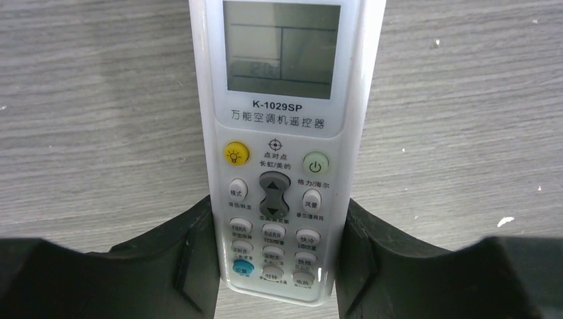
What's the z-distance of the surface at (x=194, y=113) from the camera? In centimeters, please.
12.9 cm

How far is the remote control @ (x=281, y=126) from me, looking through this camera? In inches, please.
3.1 in

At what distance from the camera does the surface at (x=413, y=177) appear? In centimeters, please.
15.9 cm

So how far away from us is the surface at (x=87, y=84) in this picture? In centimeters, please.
11.9 cm

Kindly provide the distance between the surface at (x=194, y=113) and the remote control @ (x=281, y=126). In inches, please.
2.5 in

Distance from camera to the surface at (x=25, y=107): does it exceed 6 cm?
yes

